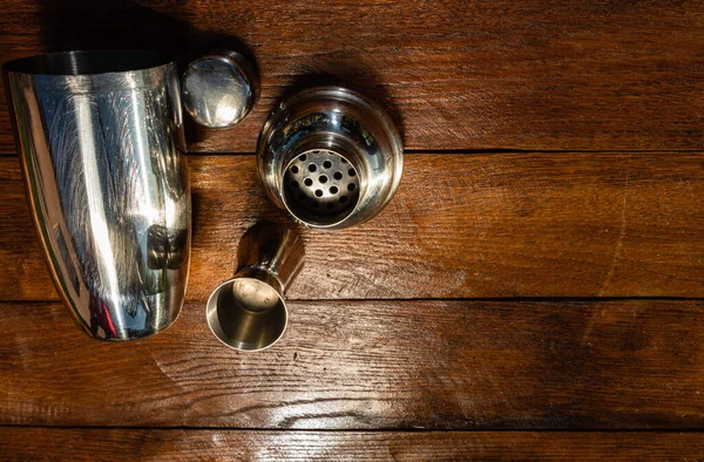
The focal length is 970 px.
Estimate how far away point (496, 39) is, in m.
0.519
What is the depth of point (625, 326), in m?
0.556
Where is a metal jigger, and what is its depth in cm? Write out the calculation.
Pixel: (257, 289)
Edges: (234, 347), (282, 226)
Span in the image = √((282 − 234)² + (347 − 226)²) = 130 px
Actual span ≈ 7.1 cm
Distance from the camera = focal length × actual span ÷ span in the image = 970 × 7.1 ÷ 130 = 53.0 cm
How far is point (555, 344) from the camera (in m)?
0.557
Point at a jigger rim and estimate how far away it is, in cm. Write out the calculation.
Pixel: (214, 307)
Edges: (205, 304), (288, 324)
Span in the image = √((288 − 205)² + (324 − 304)²) = 85 px
Actual span ≈ 4.5 cm
Distance from the camera = focal length × actual span ÷ span in the image = 970 × 4.5 ÷ 85 = 51.4 cm
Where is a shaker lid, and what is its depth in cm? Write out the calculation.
Pixel: (220, 89)
Edges: (195, 120), (244, 58)
Span in the image = √((244 − 195)² + (120 − 58)²) = 79 px
Actual span ≈ 4.0 cm
Distance from the camera = focal length × actual span ÷ span in the image = 970 × 4.0 ÷ 79 = 49.1 cm
